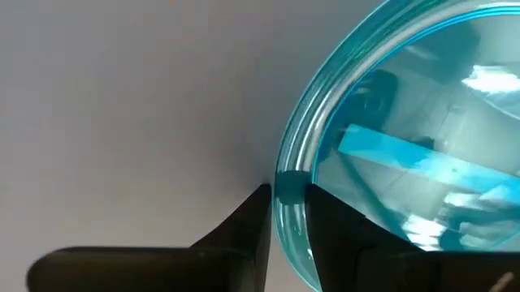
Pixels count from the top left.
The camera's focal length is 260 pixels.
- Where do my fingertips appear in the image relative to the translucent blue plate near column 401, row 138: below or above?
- Below.
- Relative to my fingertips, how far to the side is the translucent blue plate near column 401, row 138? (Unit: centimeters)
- Right 5.0cm.
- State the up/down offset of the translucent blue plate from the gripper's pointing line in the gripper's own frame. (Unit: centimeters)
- Up 2.1cm.
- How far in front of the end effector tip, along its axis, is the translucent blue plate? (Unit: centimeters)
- 1.2cm.
